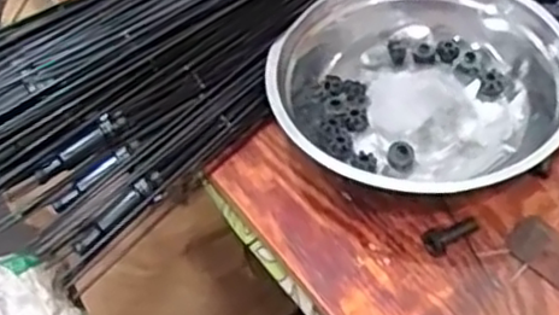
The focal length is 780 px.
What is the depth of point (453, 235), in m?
0.517
